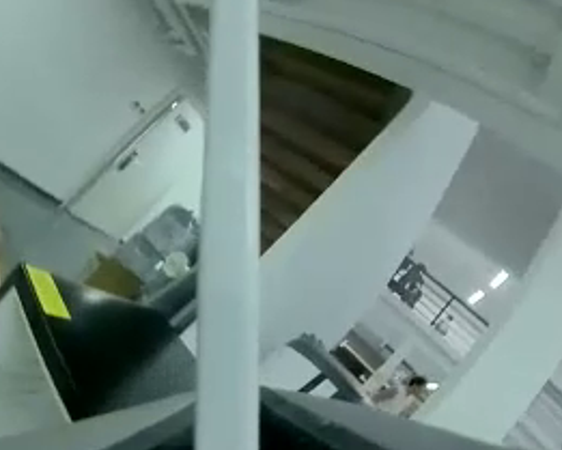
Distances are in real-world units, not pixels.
distance from the point at <298, 175> to the point at <160, 123> is roughly 2.00 meters
In this image, the depth of the point at <78, 26> is roughly 2.42 meters.
From the camera's viewpoint, the closer of the point at <373, 188> and the point at <91, 194> is the point at <373, 188>.
The depth of the point at <41, 160> exceeds that of the point at <59, 349> by 2.69 meters.
The picture puts the point at <160, 123> at a depth of 3.66 meters.
The depth of the point at <298, 175> is 2.76 meters.
Taking depth into account, the point at <373, 188> and the point at <41, 160> are 3.36 meters apart.
